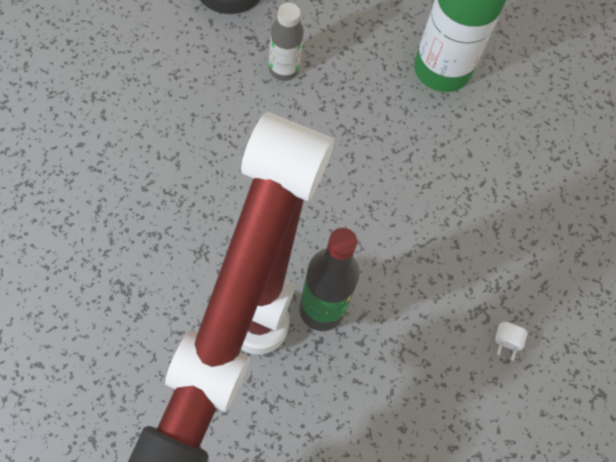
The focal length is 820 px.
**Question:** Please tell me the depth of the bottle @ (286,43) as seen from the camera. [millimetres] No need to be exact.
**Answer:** 1126

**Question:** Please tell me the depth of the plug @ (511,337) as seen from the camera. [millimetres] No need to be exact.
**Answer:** 1052

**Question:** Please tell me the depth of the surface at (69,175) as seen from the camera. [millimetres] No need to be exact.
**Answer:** 1120

